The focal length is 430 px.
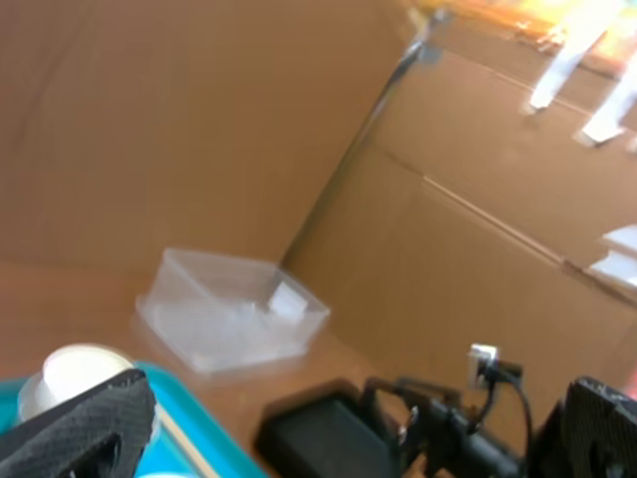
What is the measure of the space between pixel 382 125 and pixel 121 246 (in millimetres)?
692

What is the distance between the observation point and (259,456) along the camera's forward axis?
0.549 m

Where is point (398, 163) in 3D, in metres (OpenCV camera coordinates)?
(0.207, -0.192, 1.091)

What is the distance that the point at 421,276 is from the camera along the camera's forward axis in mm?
1026

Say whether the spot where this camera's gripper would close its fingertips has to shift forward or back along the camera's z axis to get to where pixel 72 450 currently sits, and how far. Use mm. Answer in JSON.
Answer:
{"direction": "back", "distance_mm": 21}

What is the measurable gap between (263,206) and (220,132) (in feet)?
0.776

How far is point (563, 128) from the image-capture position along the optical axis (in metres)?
0.896

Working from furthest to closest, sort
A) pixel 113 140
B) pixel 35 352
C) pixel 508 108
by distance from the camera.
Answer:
pixel 508 108, pixel 113 140, pixel 35 352

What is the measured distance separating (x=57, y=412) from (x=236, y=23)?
0.731 metres

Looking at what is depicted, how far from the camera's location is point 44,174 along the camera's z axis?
0.625 m

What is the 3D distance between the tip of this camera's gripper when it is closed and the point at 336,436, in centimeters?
61.9

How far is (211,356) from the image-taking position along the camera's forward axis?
64.7 cm

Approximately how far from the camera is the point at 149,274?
85.9 centimetres

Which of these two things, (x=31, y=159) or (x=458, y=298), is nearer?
(x=31, y=159)

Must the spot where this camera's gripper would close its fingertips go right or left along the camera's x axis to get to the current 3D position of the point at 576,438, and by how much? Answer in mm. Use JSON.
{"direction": "right", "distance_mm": 46}

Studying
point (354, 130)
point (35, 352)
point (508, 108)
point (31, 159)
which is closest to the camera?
point (35, 352)

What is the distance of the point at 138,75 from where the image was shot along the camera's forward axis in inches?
25.19

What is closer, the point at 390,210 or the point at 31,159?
the point at 31,159

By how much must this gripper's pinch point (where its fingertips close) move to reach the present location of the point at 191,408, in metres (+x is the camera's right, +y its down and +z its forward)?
(-0.165, 0.178, 0.460)

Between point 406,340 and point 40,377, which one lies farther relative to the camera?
point 406,340

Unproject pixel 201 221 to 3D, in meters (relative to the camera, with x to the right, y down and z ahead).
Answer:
(-0.230, -0.036, 0.883)

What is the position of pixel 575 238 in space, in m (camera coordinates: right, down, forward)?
(0.541, -0.002, 0.858)

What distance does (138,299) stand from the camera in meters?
0.748

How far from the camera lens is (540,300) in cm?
88.0

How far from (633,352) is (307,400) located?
2.104 ft

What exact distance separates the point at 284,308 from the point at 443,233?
0.412m

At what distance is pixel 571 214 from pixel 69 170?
918mm
